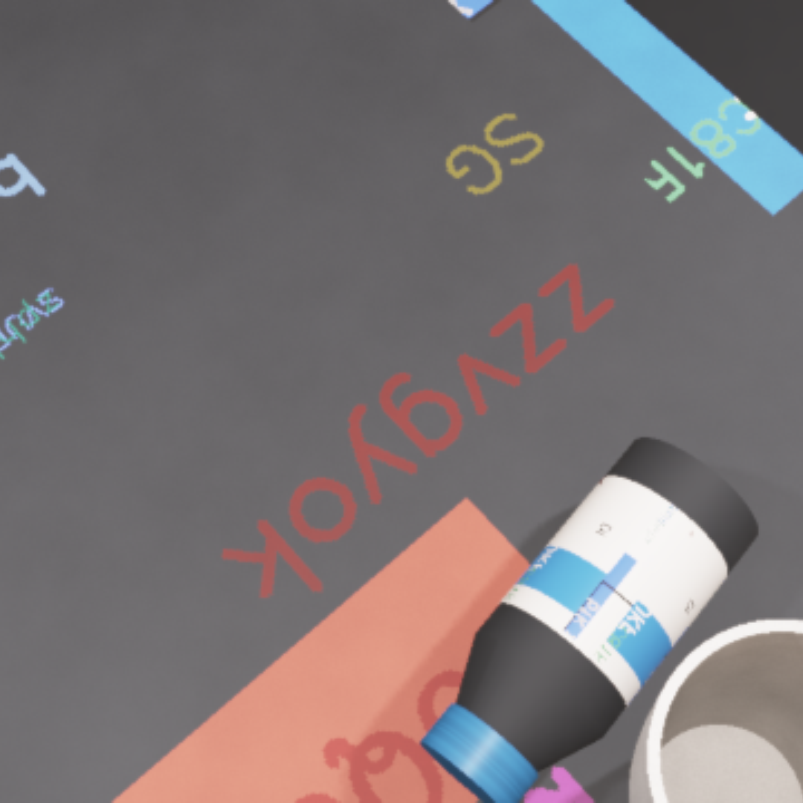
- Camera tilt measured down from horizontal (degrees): 68
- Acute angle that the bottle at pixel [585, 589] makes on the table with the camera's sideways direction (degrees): 50
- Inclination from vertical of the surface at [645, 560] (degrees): 81
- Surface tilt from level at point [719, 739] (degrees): 0
